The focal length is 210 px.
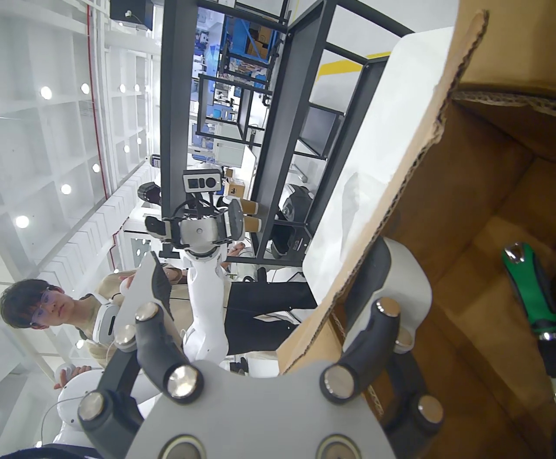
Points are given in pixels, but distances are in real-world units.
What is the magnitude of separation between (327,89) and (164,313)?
2245 mm

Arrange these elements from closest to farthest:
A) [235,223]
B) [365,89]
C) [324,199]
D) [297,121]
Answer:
[235,223] → [297,121] → [365,89] → [324,199]

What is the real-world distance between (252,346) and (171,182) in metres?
0.839

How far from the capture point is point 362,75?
84.6 cm

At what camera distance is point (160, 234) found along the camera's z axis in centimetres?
27.5

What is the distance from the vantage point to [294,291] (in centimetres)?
113.0

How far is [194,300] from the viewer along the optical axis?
18.65 inches

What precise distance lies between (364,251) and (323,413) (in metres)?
0.065

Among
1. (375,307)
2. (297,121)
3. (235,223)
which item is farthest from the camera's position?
(297,121)

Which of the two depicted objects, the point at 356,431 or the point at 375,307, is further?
the point at 375,307

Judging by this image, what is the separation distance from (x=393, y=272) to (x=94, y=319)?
1113 millimetres

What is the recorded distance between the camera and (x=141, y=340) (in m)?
0.066

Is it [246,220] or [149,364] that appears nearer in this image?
[149,364]

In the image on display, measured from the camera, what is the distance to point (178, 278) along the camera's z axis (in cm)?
95.1

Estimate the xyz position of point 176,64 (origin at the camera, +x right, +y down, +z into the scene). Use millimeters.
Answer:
(-225, -399, 474)

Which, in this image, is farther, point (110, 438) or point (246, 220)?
point (246, 220)

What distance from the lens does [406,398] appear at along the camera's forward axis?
67mm

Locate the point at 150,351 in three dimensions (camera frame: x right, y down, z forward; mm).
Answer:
(-36, 36, 63)

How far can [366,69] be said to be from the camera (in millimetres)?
826

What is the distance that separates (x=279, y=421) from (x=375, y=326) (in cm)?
4.0

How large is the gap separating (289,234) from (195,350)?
127.7cm

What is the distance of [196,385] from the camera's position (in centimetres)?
5.3

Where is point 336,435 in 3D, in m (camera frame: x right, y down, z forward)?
(0.015, 0.047, 0.047)
